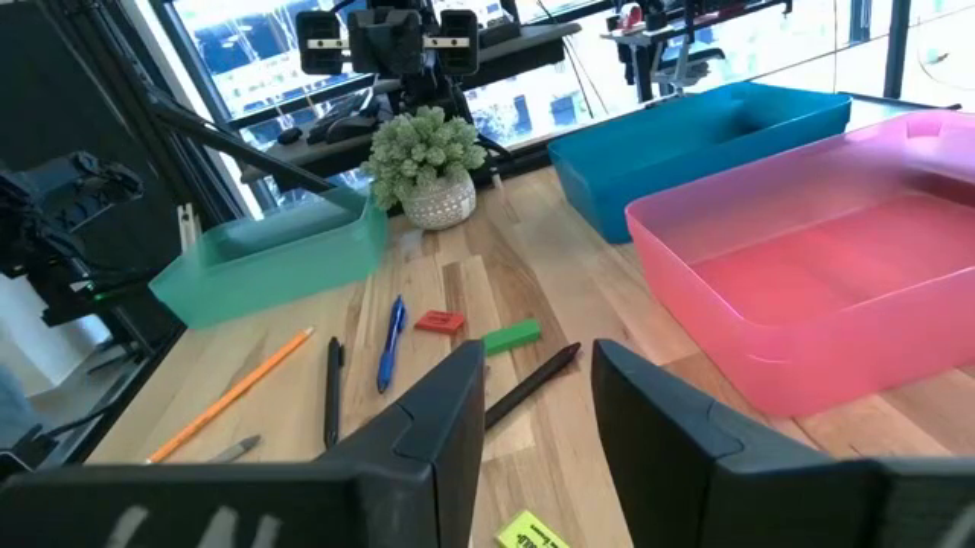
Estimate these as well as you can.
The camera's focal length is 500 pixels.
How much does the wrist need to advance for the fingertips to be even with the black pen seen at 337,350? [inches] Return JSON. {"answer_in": 11.2}
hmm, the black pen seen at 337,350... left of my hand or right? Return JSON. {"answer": "left"}
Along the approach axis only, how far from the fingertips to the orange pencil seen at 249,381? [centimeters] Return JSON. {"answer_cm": 27.4}
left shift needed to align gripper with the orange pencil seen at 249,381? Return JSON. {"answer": true}
